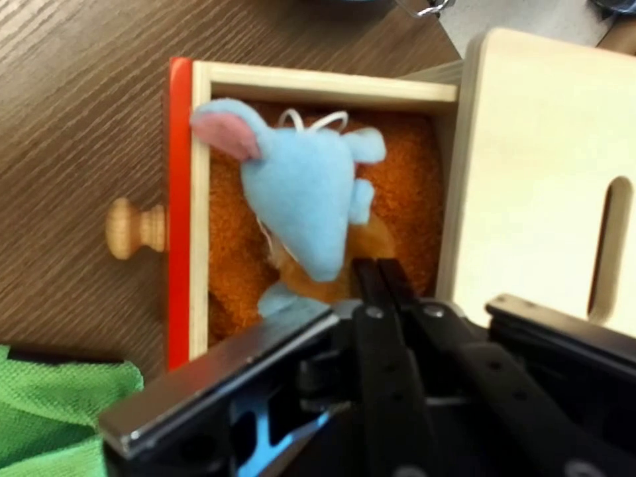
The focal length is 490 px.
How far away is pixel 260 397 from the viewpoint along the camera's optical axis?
9.7 cm

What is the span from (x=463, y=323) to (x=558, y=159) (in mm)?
82

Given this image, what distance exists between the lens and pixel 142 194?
9.07 inches

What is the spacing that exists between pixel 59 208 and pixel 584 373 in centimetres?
21.1

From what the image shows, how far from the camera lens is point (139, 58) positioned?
22.0cm

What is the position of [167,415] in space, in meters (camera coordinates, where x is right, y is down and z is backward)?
(-0.026, 0.030, -0.082)

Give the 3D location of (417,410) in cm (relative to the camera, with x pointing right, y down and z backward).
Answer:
(1.8, 3.1, -8.7)

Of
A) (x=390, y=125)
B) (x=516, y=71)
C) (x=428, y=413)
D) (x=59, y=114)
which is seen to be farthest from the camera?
(x=59, y=114)

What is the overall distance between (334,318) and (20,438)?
19.3cm

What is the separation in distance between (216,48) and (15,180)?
0.109m

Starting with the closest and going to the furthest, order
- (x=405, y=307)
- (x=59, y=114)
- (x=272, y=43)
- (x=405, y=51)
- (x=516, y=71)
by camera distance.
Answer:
(x=405, y=307) → (x=516, y=71) → (x=59, y=114) → (x=272, y=43) → (x=405, y=51)

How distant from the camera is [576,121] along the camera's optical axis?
0.173 m

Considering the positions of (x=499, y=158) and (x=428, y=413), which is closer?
(x=428, y=413)

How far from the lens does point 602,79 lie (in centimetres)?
17.5

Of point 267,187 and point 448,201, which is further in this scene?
point 448,201

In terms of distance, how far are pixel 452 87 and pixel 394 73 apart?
0.113 metres

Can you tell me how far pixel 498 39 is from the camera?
0.515 feet

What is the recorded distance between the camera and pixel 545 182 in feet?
0.567

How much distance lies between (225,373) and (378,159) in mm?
99

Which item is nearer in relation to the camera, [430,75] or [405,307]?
[405,307]

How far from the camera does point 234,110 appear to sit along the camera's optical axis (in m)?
0.129

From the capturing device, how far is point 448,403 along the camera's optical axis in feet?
0.322

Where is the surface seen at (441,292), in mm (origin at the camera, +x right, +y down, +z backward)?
(44, 19, -174)
